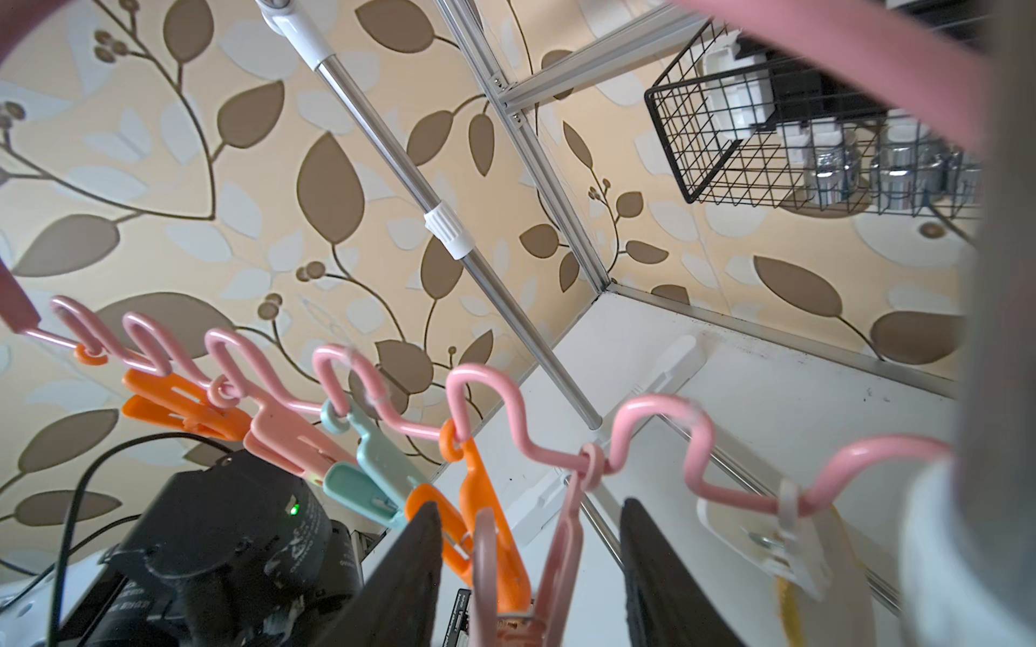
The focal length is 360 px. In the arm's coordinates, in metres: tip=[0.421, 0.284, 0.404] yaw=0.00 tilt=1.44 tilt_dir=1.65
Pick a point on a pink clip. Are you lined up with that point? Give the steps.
Pink clip: at (563, 553)
Spot straight below the gripper: (528, 523)
Error right in the image ≈ 0.008 m
Error up in the image ≈ -0.007 m
Image right, in the arm's axes = (cos(yaw), sin(yaw)) = (cos(0.00), sin(0.00)) = (1.000, 0.000)
Image up, in the arm's axes = (-sin(yaw), cos(yaw)) = (0.000, 1.000)
Move = error right × image right + error up × image up = 0.008 × (1.000, 0.000) + (-0.007) × (0.000, 1.000) = (0.008, -0.007) m
Target = tip + move = (0.421, 0.284) + (0.008, -0.007) = (0.429, 0.277) m
Distance to move = √(0.008² + (-0.007)²) = 0.011 m
Lined up (within 0.02 m)? 0.011 < 0.02, so yes
